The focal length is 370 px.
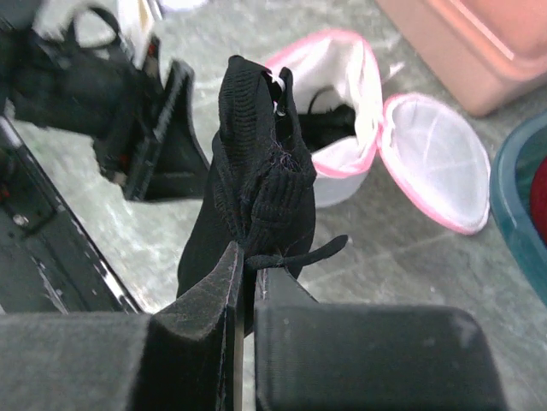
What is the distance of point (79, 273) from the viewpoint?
1.383ft

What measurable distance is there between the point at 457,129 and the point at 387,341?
1.399ft

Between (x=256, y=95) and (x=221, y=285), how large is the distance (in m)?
0.086

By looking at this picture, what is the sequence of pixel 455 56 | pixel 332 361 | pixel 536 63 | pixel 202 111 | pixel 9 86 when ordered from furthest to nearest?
pixel 202 111, pixel 455 56, pixel 536 63, pixel 9 86, pixel 332 361

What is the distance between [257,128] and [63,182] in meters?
0.404

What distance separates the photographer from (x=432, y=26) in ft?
1.309

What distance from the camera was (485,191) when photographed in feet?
1.290

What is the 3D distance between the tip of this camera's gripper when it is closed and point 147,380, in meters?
0.115

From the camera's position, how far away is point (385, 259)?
400 mm

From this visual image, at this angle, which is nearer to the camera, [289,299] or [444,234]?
[289,299]

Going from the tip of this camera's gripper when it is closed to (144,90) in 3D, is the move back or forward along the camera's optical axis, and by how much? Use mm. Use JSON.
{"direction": "forward", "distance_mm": 89}

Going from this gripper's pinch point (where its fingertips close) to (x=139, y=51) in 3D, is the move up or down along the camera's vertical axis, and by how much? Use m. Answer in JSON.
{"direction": "up", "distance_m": 0.115}

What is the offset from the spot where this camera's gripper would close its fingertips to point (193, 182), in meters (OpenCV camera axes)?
(-0.056, -0.036, 0.142)

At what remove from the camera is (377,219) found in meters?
0.413

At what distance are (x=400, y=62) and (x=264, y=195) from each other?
0.414 m

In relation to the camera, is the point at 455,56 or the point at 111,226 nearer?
the point at 455,56

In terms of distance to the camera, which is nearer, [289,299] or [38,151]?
[289,299]

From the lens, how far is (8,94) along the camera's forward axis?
0.212 meters

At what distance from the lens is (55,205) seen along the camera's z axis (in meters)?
0.447

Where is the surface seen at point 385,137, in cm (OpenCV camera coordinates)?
(11.2, -6.8, 36.9)

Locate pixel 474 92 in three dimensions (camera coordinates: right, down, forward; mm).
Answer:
(217, -122, 397)

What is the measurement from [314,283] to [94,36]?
45.3 cm

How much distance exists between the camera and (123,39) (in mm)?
245

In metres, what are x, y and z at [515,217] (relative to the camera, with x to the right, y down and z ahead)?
(0.210, 0.010, 0.320)

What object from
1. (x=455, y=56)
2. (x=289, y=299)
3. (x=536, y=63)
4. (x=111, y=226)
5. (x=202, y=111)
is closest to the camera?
(x=289, y=299)

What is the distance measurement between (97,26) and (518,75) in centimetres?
52.6

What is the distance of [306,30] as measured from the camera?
19.32 inches
